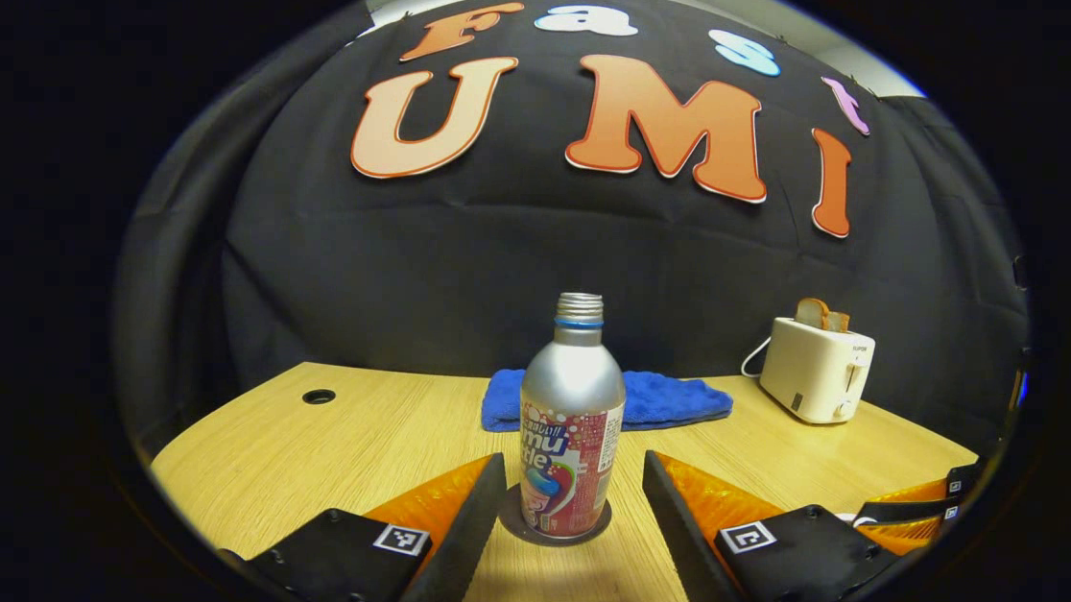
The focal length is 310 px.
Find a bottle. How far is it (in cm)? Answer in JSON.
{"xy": [570, 429], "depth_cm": 13.9}
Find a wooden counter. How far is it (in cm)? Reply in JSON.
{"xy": [336, 439], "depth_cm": 23.5}
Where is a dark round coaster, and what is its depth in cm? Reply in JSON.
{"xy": [559, 540], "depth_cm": 16.0}
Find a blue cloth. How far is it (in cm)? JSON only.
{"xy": [657, 402], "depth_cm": 36.0}
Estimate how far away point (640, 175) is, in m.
0.388
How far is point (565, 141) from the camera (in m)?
0.361
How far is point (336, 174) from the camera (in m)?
0.329
